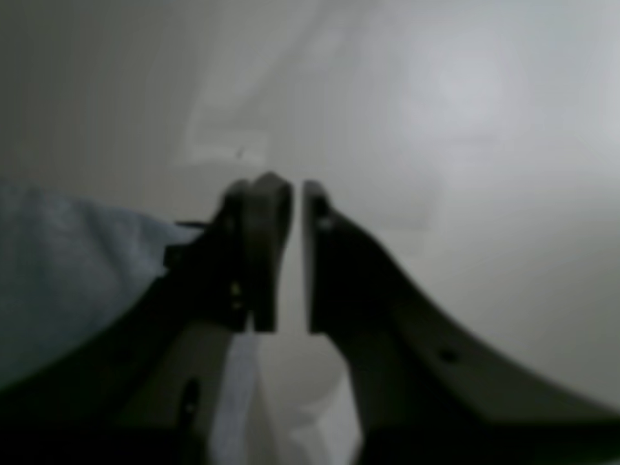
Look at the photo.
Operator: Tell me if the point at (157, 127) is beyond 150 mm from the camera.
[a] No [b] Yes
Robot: [b] Yes
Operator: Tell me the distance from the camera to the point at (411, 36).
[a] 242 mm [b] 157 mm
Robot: [a] 242 mm
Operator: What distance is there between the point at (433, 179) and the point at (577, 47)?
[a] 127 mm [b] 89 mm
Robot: [a] 127 mm
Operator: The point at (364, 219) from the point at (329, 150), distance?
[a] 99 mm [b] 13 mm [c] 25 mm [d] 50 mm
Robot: [d] 50 mm
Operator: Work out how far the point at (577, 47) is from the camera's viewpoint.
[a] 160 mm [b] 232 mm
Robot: [b] 232 mm
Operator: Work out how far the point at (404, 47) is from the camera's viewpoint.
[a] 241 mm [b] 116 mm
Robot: [a] 241 mm
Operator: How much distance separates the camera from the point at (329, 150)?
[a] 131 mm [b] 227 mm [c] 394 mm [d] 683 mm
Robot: [b] 227 mm
